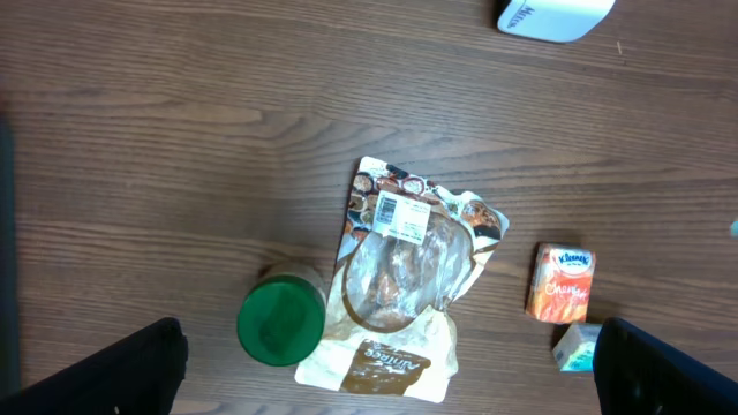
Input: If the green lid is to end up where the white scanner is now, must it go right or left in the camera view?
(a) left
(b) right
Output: (b)
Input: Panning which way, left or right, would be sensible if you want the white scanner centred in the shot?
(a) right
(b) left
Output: (a)
